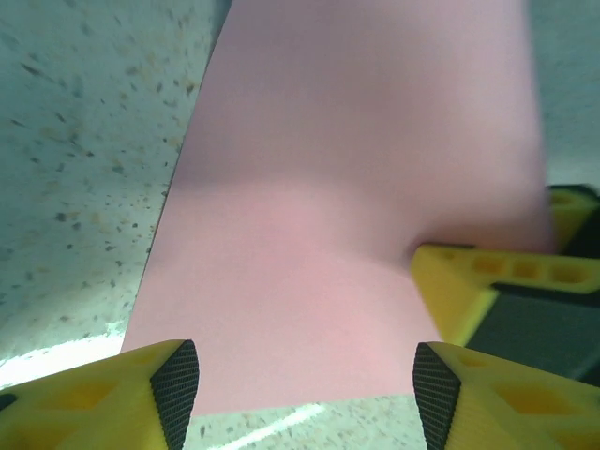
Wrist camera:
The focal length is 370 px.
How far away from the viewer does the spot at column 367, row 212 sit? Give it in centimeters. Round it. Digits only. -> 16
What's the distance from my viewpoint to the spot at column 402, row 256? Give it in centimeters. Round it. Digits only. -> 17
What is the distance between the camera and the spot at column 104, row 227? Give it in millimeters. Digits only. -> 107
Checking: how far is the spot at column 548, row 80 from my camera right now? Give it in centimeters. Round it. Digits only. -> 25
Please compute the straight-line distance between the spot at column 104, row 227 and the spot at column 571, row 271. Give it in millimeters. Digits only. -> 148
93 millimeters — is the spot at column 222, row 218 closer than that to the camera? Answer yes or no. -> no
